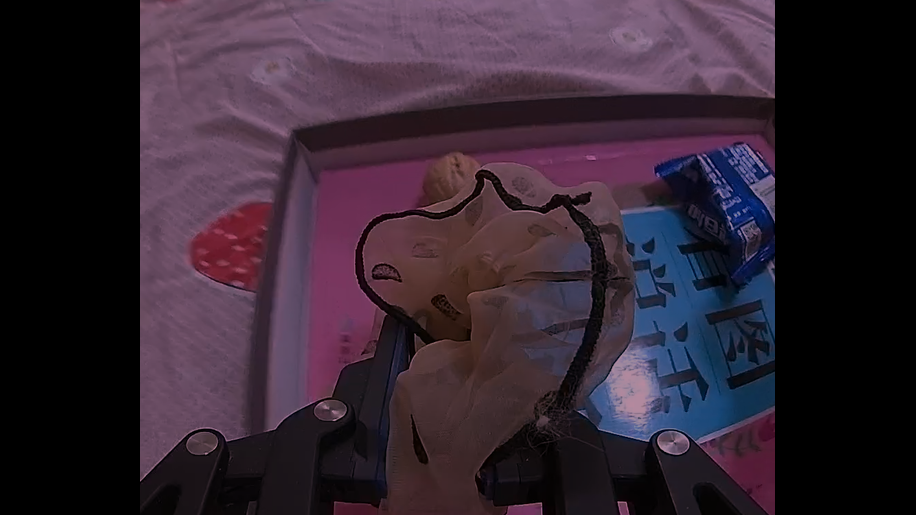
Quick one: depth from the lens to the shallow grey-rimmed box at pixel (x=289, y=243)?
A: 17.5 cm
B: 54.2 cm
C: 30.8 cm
A: 17.5 cm
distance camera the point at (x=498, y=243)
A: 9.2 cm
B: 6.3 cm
A: 9.2 cm
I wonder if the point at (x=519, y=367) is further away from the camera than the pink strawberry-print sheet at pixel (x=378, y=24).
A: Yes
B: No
B: No
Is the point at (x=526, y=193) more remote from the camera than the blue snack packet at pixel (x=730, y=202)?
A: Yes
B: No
B: No
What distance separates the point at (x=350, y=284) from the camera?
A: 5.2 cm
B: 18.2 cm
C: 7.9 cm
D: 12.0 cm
B: 18.2 cm
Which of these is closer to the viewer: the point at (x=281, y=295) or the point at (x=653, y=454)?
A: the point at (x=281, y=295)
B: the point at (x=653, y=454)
B: the point at (x=653, y=454)
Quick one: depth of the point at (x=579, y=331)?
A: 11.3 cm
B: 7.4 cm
B: 7.4 cm
